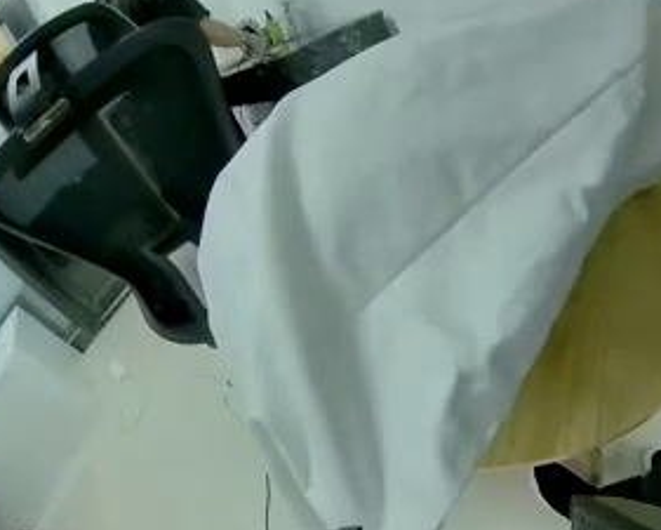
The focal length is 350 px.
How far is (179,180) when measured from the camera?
78.2 centimetres

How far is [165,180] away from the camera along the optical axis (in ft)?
2.531

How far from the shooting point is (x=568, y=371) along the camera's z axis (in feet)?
0.724

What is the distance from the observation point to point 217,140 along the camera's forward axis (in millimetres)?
731

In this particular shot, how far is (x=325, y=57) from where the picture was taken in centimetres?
126.4

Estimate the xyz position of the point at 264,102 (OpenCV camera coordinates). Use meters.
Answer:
(-0.282, -0.640, 1.462)

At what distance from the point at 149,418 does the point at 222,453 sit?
550 millimetres

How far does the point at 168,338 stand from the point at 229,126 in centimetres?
55.5

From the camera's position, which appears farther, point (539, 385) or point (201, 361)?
point (201, 361)

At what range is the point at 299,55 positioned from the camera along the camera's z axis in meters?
1.208

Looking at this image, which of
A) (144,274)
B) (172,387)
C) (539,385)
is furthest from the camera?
(172,387)

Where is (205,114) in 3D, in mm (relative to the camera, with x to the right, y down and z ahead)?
(-238, -277, 684)

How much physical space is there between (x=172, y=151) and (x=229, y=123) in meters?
0.121

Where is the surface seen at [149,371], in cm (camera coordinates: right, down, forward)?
(-94.7, 49.5, 181.1)

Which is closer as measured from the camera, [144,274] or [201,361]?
[144,274]

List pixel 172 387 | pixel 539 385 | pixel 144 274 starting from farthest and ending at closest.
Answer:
pixel 172 387 > pixel 144 274 > pixel 539 385

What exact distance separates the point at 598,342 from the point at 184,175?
794mm

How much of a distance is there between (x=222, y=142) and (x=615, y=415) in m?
0.775

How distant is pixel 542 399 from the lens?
21.9 centimetres

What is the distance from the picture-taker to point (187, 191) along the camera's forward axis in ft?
2.654

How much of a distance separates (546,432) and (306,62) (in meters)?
1.336

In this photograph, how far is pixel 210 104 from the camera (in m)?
0.672
